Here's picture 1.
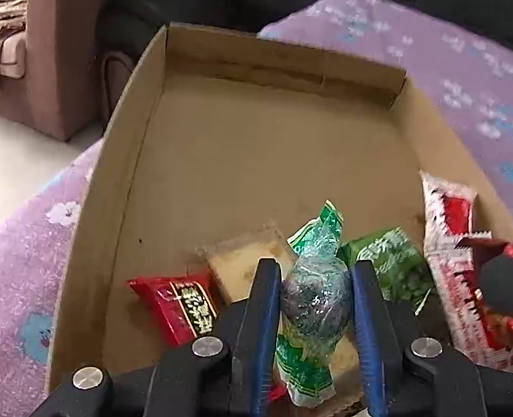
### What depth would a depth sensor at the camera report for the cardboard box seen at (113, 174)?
175 mm

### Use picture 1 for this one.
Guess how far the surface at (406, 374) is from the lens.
74 mm

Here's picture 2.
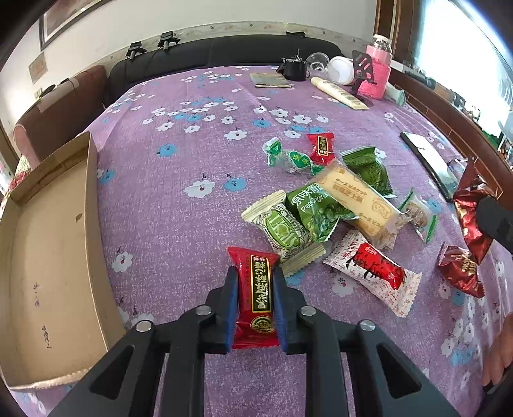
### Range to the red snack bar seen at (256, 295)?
103 mm

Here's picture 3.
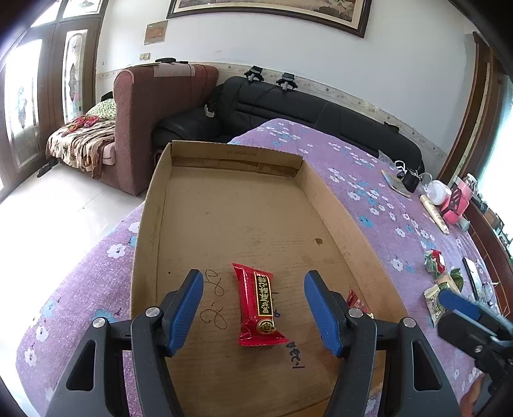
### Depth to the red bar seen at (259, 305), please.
124 mm

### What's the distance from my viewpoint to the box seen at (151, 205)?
153 mm

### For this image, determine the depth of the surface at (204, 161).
259 mm

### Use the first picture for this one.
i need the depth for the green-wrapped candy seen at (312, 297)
111 mm

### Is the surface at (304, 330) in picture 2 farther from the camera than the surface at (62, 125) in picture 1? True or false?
false

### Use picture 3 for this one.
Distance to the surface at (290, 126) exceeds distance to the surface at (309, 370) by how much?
463 mm

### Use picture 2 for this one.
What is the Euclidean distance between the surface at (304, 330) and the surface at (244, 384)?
61 mm

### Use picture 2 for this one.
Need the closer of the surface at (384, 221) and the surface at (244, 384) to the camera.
the surface at (244, 384)

